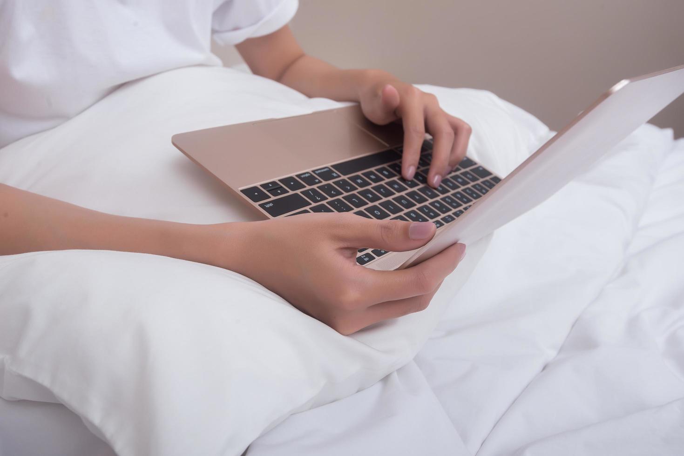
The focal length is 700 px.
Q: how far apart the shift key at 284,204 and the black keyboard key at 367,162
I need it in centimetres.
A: I get 12.1cm.
